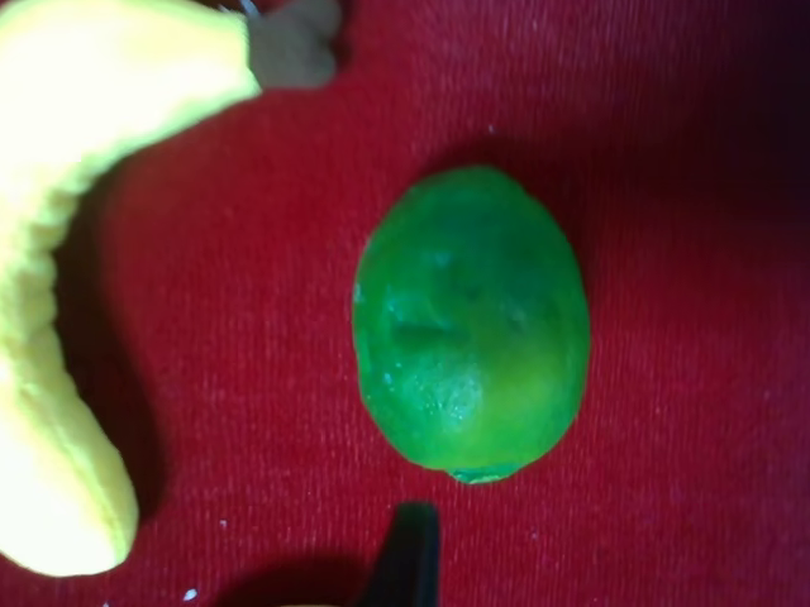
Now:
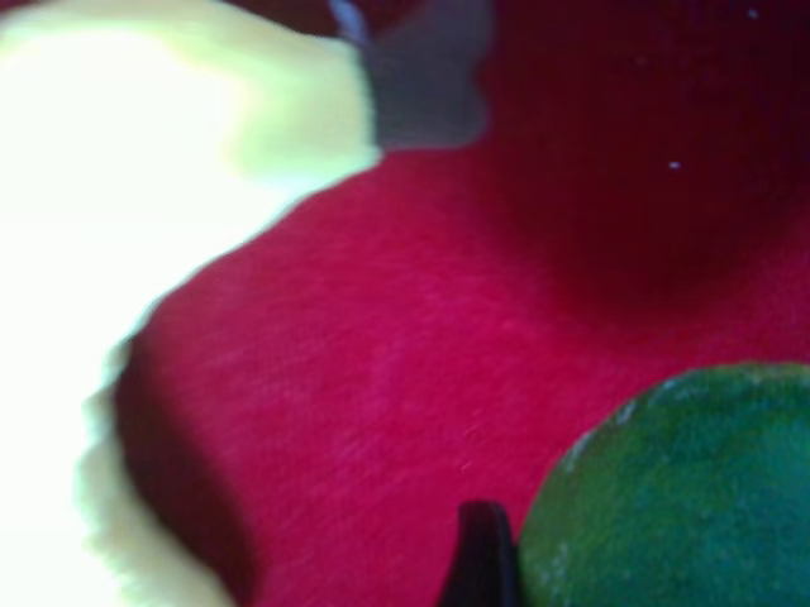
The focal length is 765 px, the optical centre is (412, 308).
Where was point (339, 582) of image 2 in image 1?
[253, 463]
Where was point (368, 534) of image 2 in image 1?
[279, 416]
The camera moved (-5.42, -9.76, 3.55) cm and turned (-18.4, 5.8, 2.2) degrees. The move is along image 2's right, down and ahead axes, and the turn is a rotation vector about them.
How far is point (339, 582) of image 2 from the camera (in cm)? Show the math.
Match in image 1: (253, 463)
Lens distortion: small
With the camera's turn undone = (253, 463) rotated by (18.4, -5.8, -2.2) degrees = (174, 223)
Disparity in y = 223 - 582 = -359 px
Pixels from centre = 223 - 308 = -85 px
Depth = (focal length * move down - pixels from centre * move ahead) / disparity = (765 * (-9.76) - (-85) * 3.55) / (-359) = (-7466.4 - (-301.75)) / (-359) = -7164.65 / (-359) = 20.0 cm
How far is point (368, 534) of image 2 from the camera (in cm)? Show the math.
Match in image 1: (279, 416)
Lens distortion: small
With the camera's turn undone = (279, 416) rotated by (18.4, -5.8, -2.2) degrees = (195, 174)
Disparity in y = 174 - 534 = -360 px
Pixels from centre = 174 - 308 = -134 px
Depth = (focal length * move down - pixels from centre * move ahead) / disparity = (765 * (-9.76) - (-134) * 3.55) / (-360) = (-7466.4 - (-475.7)) / (-360) = -6990.7 / (-360) = 19.4 cm
